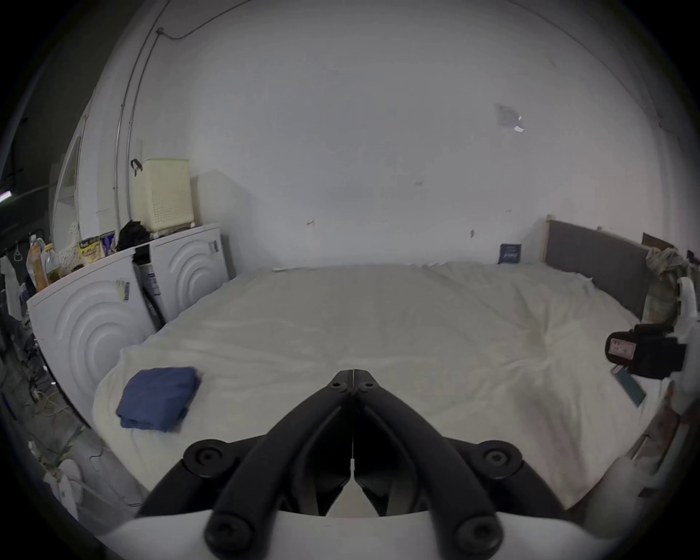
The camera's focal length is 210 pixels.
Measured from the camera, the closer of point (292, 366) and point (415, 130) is point (292, 366).
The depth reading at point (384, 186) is 107.8 centimetres.
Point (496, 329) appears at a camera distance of 49.5 centimetres.
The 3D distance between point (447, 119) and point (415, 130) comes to 21.9 centimetres.
